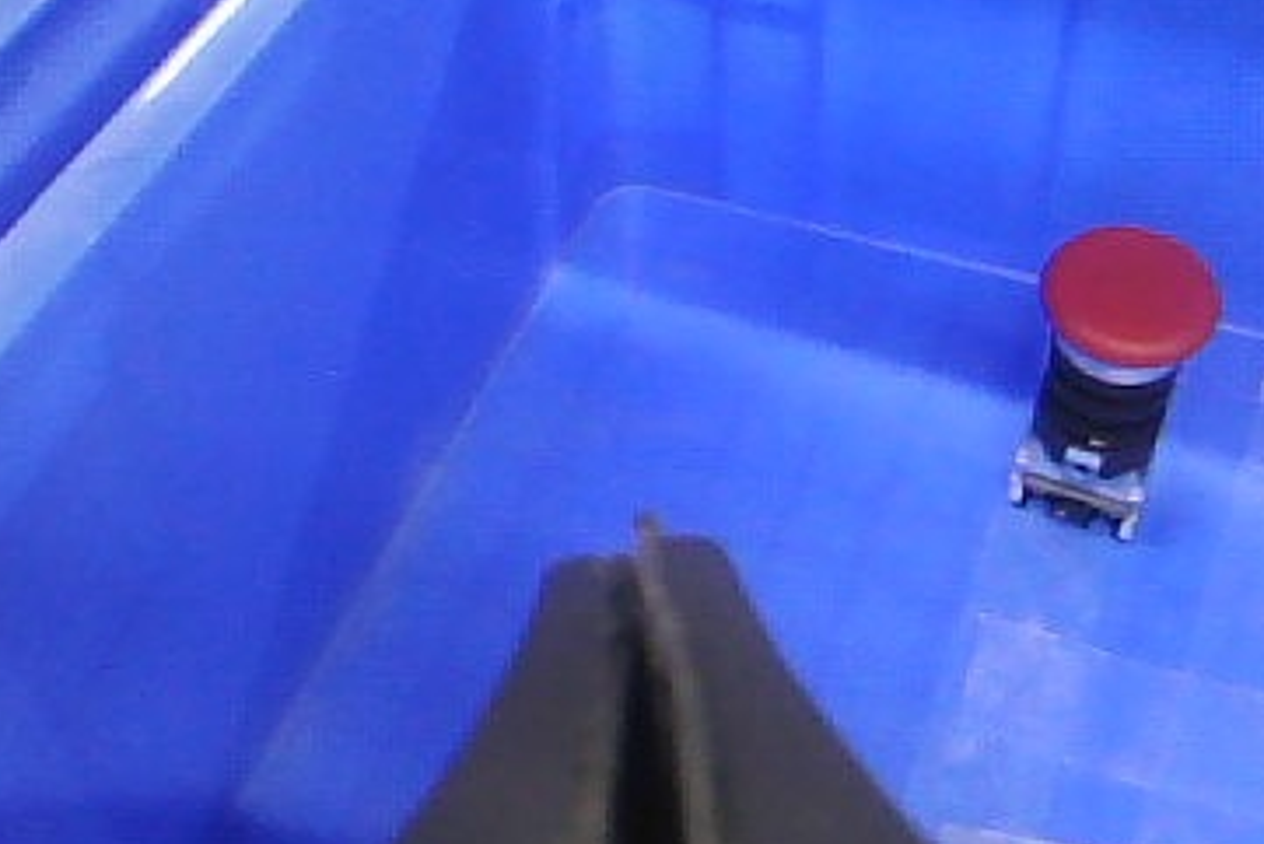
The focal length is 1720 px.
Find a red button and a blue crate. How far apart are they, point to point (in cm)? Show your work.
Red button: at (1132, 299), depth ~ 38.3 cm
Blue crate: at (642, 141), depth ~ 51.0 cm
Offset in the image plane ~ 11.3 cm
Depth offset = 51.0 - 38.3 = 12.7 cm
Total distance = sqrt(offset in the image plane**2 + depth offset**2) = sqrt(11.3**2 + 12.7**2) = 17.0 cm
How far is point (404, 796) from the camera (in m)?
0.39
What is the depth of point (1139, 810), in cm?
38.2
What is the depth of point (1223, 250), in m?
0.45
